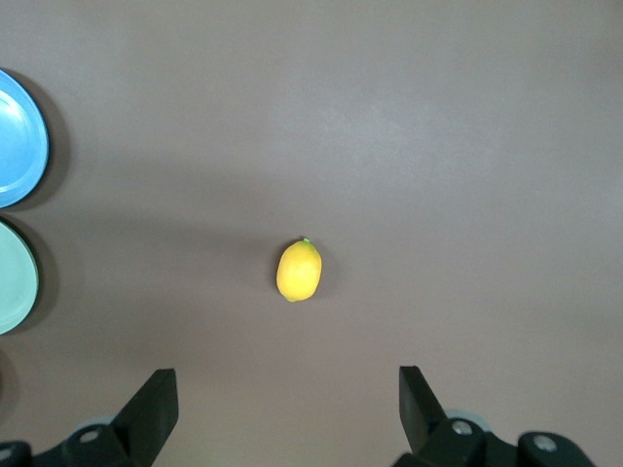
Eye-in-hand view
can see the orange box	No.
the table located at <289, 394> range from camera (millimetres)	617
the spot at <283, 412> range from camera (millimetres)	624
